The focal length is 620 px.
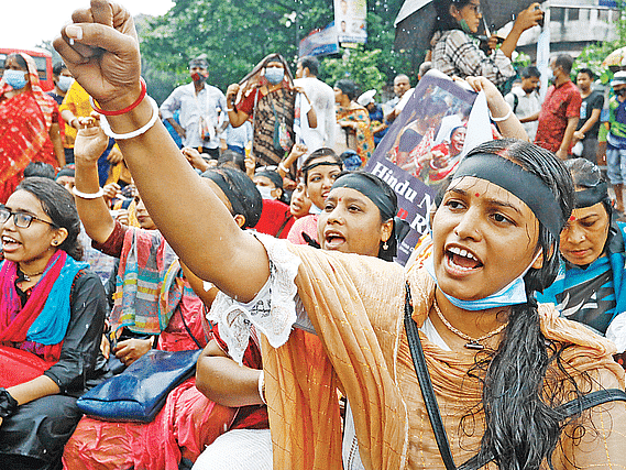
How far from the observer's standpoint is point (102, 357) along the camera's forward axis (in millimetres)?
3493

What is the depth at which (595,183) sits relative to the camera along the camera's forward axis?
268 cm

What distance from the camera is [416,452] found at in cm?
165

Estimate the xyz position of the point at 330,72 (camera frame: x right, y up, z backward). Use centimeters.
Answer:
(55, 507, -1943)

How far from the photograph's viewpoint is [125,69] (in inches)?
45.5

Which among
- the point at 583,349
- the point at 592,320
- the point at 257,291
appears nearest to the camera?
the point at 257,291

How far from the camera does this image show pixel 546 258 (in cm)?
169

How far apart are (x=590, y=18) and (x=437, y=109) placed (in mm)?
31619

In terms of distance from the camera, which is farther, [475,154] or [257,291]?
[475,154]

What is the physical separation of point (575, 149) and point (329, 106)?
489cm

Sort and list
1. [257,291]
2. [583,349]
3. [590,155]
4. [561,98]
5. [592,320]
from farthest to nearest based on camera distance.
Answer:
1. [590,155]
2. [561,98]
3. [592,320]
4. [583,349]
5. [257,291]

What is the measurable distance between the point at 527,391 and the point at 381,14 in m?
23.0

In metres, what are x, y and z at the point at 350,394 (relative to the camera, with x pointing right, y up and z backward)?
(0.09, -0.40, -1.58)

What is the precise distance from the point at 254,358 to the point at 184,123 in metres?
6.88

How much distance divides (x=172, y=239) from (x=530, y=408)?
3.28ft

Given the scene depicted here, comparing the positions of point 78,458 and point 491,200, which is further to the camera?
point 78,458

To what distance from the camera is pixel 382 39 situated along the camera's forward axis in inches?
857

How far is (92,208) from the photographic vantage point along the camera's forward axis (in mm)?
3152

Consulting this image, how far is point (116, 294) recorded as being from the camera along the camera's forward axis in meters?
3.55

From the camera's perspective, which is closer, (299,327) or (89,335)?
(299,327)

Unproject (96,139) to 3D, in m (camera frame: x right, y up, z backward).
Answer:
(-0.99, 0.44, -2.87)

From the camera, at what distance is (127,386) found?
113 inches

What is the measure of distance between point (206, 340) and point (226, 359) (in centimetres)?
91
